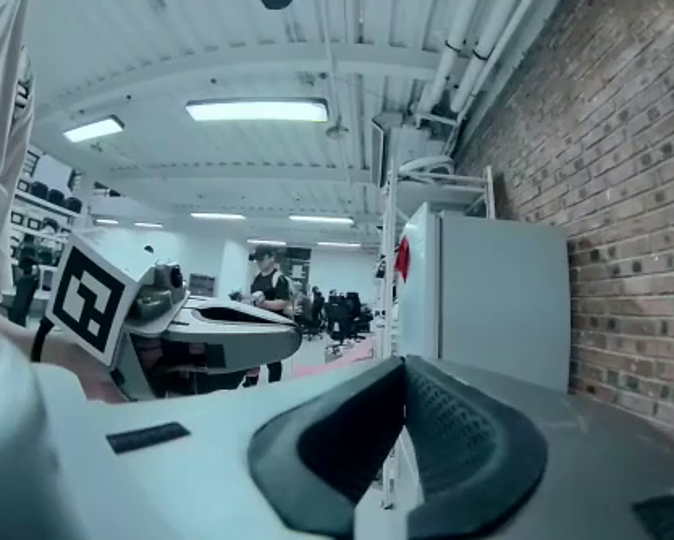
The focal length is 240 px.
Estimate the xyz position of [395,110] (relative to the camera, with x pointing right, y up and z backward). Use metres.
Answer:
(0.478, 1.482, -1.942)

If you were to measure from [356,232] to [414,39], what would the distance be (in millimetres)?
3288

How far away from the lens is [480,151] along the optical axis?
1.435 meters

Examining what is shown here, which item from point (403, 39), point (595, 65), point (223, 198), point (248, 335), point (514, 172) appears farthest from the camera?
point (223, 198)

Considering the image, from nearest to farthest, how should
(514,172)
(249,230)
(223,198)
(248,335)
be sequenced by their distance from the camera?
(248,335)
(514,172)
(223,198)
(249,230)

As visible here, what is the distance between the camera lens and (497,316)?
63.2 cm

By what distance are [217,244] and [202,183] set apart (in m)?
1.515

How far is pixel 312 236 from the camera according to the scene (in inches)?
180.69

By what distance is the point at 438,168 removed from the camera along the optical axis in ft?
4.215

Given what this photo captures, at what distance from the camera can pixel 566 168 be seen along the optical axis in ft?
2.085

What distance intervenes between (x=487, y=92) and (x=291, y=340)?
198.1 centimetres

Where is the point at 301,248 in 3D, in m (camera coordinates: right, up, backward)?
(-0.691, 0.412, -4.803)

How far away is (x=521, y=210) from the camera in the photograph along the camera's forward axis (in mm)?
983

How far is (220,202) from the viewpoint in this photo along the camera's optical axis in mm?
4689

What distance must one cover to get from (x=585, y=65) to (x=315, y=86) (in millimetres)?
1968

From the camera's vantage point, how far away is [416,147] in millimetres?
1976

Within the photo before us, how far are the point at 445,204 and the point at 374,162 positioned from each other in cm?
132.9

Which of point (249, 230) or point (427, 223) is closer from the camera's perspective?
point (427, 223)

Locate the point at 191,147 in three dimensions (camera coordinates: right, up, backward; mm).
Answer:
(-2147, 1636, -3151)

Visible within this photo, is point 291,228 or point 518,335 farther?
point 291,228

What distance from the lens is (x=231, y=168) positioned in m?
3.586

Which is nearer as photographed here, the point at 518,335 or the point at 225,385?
the point at 225,385

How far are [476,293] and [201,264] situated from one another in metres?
5.752
